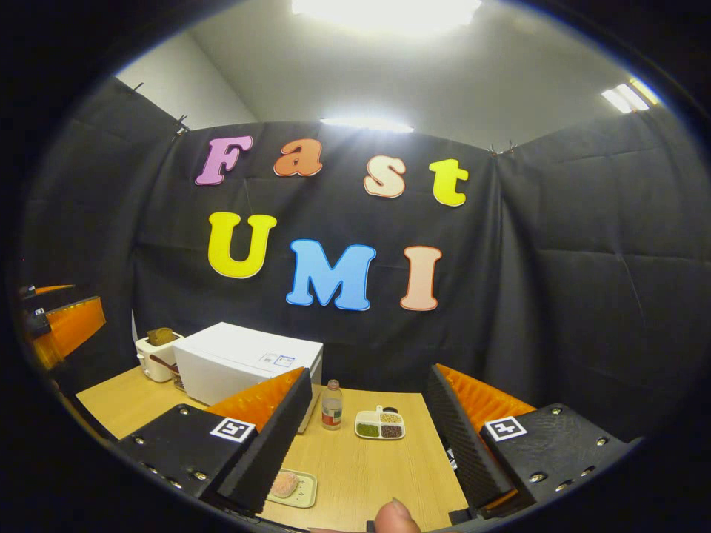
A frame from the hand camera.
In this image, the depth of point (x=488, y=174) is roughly one hundred two centimetres.
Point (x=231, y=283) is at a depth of ninety-two centimetres.
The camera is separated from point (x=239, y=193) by ninety-seven centimetres.
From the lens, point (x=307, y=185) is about ninety-nine centimetres away.
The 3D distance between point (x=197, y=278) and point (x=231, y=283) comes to nineteen centimetres.
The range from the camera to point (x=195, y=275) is ninety-one centimetres.
